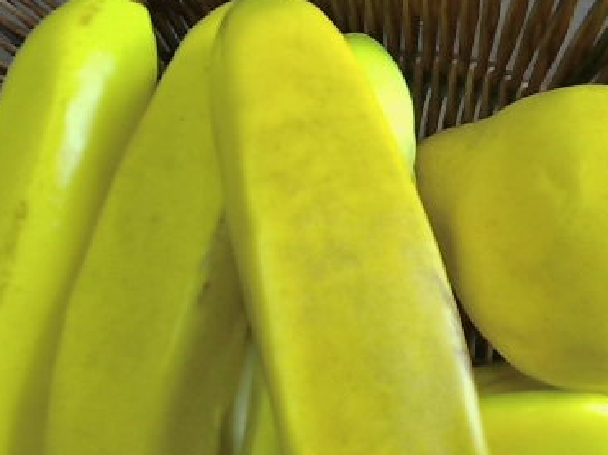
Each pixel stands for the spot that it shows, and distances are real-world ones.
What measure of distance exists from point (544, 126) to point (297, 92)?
0.238 ft

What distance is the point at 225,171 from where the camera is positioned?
13.6 centimetres

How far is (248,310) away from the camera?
0.127 meters

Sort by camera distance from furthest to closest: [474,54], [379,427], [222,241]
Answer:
[474,54], [222,241], [379,427]

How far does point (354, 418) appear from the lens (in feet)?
0.380

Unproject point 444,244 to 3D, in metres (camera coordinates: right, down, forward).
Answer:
(0.037, 0.005, 0.199)

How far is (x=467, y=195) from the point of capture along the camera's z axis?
191 millimetres

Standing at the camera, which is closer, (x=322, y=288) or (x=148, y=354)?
(x=322, y=288)

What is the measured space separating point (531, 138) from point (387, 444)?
94 millimetres

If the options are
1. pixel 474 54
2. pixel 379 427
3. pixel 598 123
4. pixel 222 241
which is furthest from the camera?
pixel 474 54

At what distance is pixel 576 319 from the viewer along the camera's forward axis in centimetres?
17.3

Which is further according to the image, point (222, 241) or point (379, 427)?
point (222, 241)

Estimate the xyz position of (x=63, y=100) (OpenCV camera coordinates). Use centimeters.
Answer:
(-6.0, -3.2, 19.0)

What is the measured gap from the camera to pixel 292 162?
0.423ft

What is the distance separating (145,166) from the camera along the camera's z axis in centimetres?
16.5

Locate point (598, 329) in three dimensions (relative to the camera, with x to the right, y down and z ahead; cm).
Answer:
(6.7, 2.3, 17.2)

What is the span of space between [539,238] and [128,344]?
0.306 ft

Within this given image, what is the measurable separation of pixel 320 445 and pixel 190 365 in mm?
47

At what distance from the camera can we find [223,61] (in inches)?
5.63

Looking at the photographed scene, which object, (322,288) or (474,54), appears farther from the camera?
(474,54)

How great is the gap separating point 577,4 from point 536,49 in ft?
0.067

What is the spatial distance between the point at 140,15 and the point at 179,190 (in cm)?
7.4

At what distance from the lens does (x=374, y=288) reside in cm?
12.0
